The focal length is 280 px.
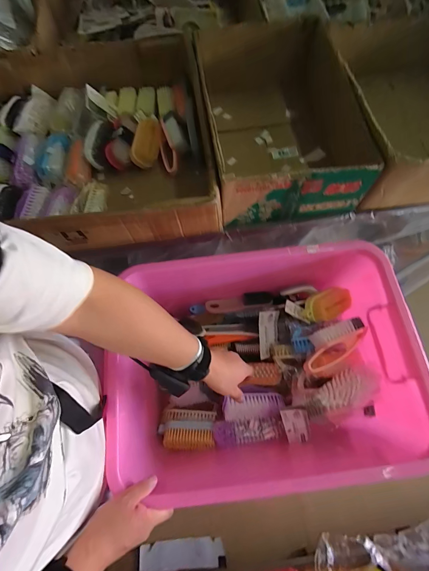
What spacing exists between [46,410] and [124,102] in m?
0.774

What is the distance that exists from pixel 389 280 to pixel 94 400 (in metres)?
0.554

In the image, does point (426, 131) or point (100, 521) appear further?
point (426, 131)

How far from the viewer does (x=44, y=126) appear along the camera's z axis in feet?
2.307

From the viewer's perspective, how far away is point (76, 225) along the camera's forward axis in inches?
20.55

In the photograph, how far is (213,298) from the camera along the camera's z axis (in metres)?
0.689

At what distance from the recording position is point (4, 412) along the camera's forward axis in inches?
9.37

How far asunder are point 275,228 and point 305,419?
39.4cm

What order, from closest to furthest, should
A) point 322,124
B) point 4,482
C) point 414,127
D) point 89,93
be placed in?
point 4,482 → point 89,93 → point 322,124 → point 414,127

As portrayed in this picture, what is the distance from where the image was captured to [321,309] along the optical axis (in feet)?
2.017

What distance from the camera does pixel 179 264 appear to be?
0.544 meters

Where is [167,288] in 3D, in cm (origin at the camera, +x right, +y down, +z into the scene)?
(-10.1, 0.7, 60.8)

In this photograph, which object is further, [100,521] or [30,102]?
[30,102]

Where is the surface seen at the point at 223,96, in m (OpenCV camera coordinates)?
(0.026, -0.543, 0.805)

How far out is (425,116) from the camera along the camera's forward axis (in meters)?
0.907

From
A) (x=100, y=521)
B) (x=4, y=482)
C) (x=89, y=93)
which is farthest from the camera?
(x=89, y=93)

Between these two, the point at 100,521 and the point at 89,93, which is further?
the point at 89,93

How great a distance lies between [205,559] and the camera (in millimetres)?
995

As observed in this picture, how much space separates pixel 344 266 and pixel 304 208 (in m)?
0.154

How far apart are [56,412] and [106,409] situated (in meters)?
0.193

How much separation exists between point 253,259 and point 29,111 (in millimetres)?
672

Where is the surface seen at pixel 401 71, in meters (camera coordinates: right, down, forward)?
(0.547, -0.627, 0.821)

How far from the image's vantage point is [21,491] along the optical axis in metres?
0.220
